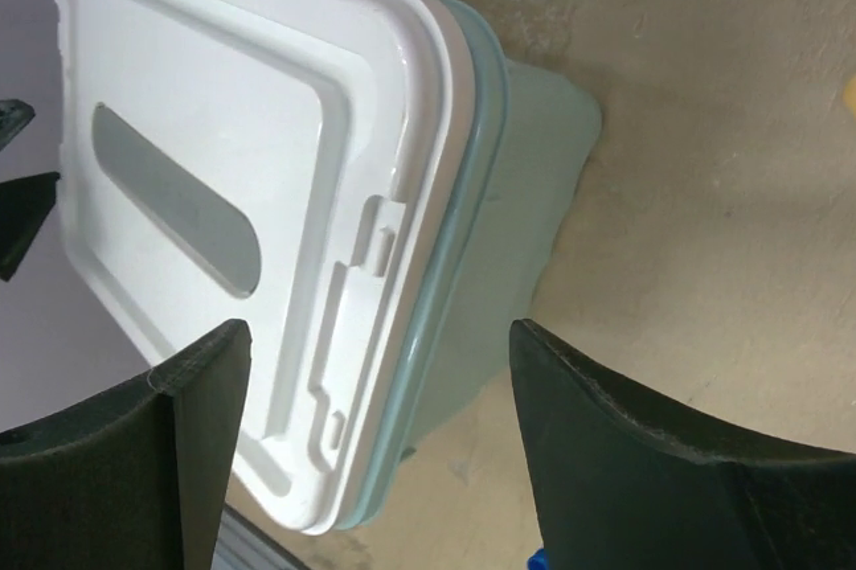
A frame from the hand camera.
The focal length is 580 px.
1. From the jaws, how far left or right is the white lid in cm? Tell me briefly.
About 3.8 centimeters left, I think.
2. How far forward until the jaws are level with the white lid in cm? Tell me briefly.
9.1 centimeters in the pointing direction.
